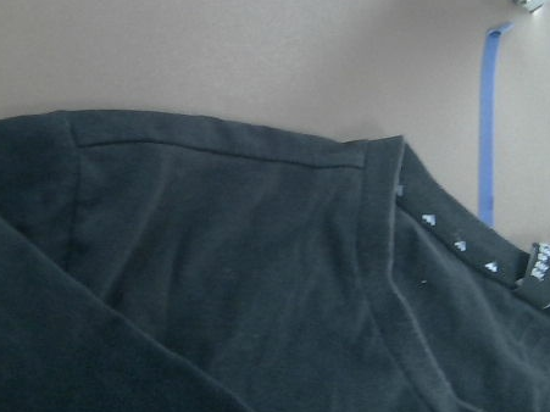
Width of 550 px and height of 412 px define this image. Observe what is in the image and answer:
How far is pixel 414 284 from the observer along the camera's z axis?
0.247m

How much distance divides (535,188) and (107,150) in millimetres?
231

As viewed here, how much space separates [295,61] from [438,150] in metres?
0.086

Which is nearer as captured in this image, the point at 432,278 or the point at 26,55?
the point at 26,55

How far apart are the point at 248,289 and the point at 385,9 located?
0.166m

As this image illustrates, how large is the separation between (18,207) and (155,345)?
2.33 inches

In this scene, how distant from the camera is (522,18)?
1.118 feet

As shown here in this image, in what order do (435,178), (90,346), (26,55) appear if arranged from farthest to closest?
(435,178)
(26,55)
(90,346)

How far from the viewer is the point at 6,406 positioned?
0.155 m

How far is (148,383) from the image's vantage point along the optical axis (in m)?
0.169

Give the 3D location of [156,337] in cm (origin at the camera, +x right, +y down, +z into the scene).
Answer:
(-3.8, 4.2, 18.5)

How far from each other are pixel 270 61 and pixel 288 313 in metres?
0.106

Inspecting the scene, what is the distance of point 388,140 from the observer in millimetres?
249

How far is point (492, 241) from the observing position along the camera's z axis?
10.87 inches

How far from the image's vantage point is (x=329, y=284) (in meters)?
0.224

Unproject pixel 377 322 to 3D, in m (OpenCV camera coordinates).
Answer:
(0.040, 0.046, 0.228)

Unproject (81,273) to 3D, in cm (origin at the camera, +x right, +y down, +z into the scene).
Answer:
(-5.9, 2.1, 17.4)

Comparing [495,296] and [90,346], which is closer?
[90,346]

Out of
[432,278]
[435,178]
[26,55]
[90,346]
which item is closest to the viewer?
[90,346]

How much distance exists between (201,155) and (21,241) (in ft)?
0.233

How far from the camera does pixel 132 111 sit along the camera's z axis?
20.0cm

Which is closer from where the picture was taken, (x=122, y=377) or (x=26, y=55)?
(x=122, y=377)

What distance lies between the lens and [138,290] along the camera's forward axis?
0.603ft
